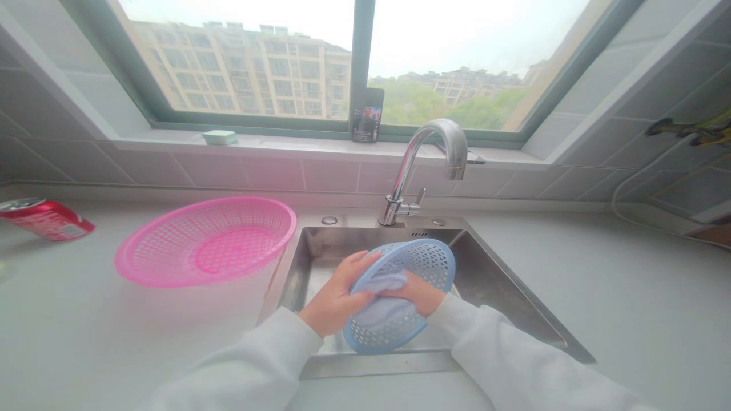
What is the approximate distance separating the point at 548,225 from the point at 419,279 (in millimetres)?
595

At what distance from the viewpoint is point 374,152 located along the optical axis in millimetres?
483

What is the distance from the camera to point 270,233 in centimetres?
44.8

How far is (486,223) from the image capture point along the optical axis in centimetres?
60.8

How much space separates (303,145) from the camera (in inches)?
18.68

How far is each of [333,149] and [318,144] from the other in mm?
61

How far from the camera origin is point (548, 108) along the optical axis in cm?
50.5

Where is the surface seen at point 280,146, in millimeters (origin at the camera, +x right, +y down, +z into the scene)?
(-194, -197, 455)

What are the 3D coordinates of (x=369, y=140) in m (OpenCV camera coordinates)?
(0.036, -0.248, 0.518)

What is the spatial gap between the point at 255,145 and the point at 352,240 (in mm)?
590

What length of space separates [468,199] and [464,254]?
23.7cm

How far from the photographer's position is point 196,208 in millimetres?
400

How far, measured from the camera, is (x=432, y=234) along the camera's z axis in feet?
3.123

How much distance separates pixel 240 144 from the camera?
0.461 meters

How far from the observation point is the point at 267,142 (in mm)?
481

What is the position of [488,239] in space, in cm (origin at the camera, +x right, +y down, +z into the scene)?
(43.5, 14.7, 59.7)
